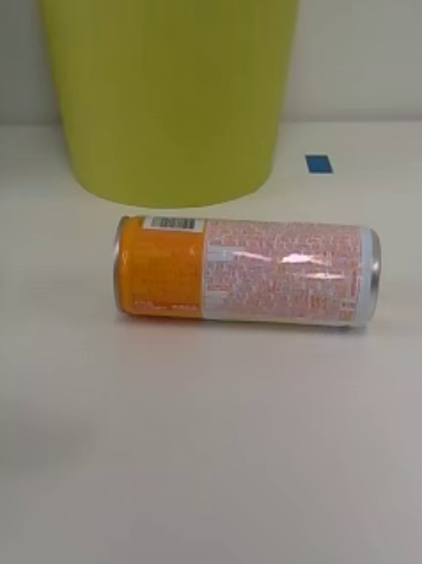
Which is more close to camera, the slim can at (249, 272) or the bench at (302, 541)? the bench
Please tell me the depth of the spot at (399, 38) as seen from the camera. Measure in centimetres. The spot at (399, 38) sits about 63.1 cm away.
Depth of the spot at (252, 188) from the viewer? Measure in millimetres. Its depth is about 528 mm.
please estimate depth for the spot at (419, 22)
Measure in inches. 24.6 in.
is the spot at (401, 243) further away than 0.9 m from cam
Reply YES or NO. NO.
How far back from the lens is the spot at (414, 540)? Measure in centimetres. 25.7 cm, roughly.
